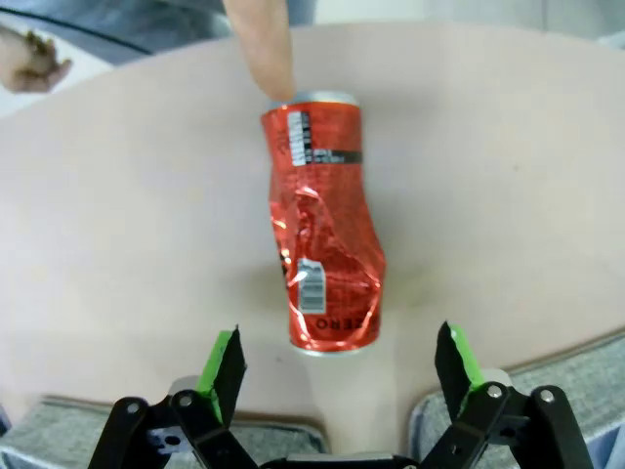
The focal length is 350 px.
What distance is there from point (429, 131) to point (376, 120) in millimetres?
32

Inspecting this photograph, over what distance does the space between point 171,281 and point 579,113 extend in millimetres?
300

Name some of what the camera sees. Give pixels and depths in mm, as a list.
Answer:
- dented red can (323, 244): 163 mm

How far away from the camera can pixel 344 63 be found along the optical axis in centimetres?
18.9

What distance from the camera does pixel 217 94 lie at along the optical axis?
7.69 inches

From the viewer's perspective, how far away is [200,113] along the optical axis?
198mm

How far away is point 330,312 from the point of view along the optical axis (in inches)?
6.70

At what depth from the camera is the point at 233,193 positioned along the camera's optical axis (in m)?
0.21

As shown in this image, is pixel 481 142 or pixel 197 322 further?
pixel 197 322

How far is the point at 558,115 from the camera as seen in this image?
0.19 metres

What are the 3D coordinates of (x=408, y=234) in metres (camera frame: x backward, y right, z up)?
(-0.207, 0.058, 0.006)

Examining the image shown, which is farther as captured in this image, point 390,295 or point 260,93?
point 390,295

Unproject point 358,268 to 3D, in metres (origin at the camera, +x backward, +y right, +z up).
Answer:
(-0.165, 0.022, -0.011)

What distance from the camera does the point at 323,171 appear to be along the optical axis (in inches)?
5.97

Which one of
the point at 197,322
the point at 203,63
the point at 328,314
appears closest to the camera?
the point at 328,314

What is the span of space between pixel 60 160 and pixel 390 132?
0.22 meters

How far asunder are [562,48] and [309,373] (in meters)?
0.29

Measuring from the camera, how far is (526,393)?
195 millimetres
